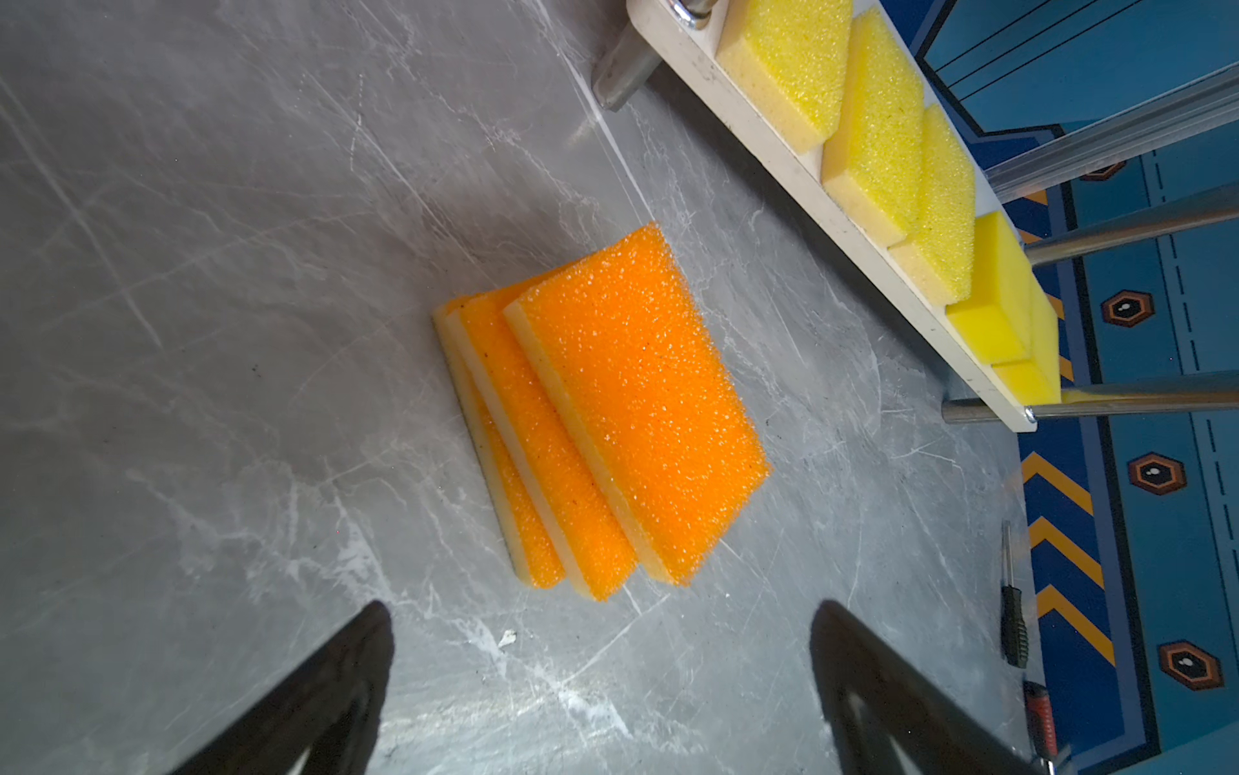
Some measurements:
The object referred to as the orange-topped sponge at (608, 329) is roughly 11 centimeters long.
Ranking the black screwdriver and the orange sponge at (535, 560) by depth, the farther comes out as the black screwdriver.
The distance between the lens and the orange-topped sponge at (608, 329) is 16 centimeters.
